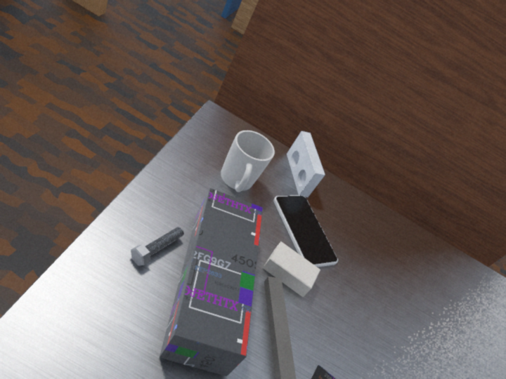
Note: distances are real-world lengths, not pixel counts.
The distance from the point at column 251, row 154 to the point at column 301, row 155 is 108 mm.
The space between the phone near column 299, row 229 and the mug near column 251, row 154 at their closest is 45 mm.
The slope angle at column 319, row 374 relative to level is 0°.
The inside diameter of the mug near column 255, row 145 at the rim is 65 mm.
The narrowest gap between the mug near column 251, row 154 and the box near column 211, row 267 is 48 mm.
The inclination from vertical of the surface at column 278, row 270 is 1°.
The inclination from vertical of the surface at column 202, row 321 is 90°.
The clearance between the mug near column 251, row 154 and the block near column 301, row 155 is 88 mm.
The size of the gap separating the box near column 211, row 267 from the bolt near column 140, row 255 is 12 mm.
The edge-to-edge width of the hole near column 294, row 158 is 32 mm.
